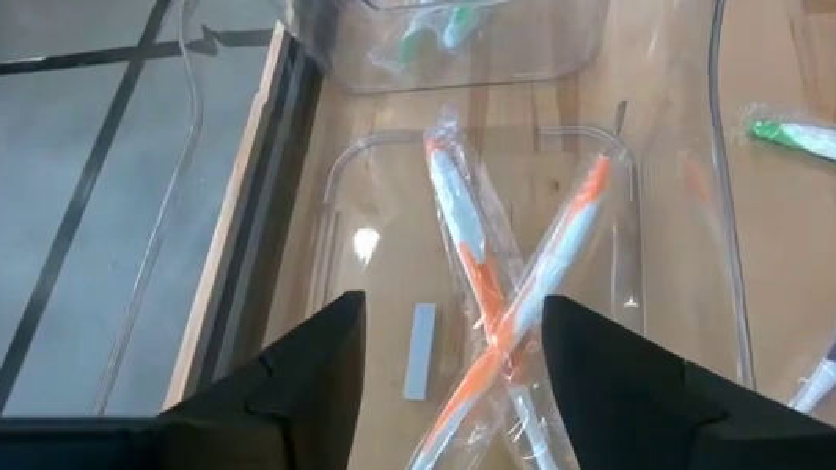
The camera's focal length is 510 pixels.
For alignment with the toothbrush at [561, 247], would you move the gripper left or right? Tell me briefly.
Pretty sure it's right.
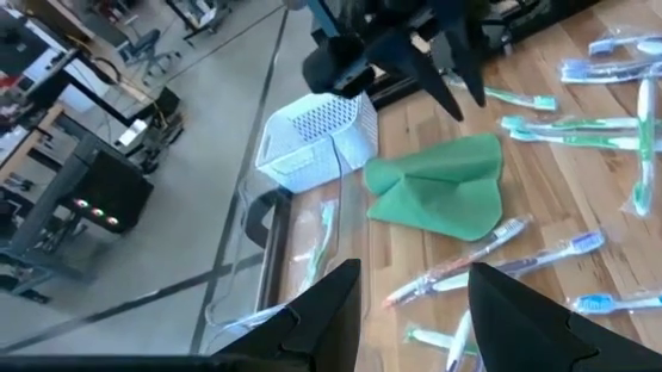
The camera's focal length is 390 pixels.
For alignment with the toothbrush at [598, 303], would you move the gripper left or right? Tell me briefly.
Pretty sure it's right.
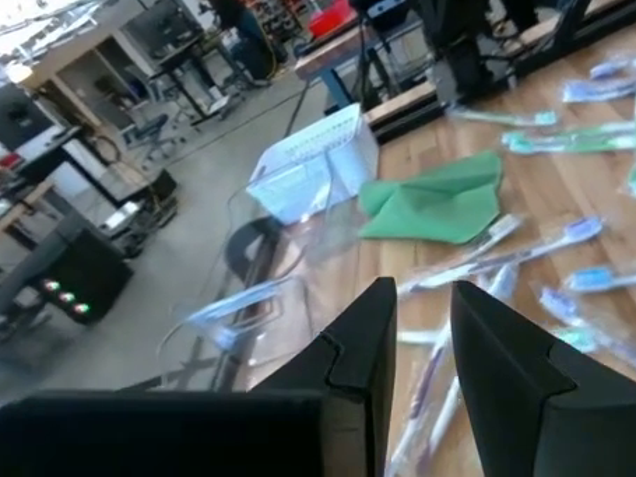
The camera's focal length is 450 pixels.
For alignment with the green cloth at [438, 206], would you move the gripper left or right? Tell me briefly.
Pretty sure it's right.
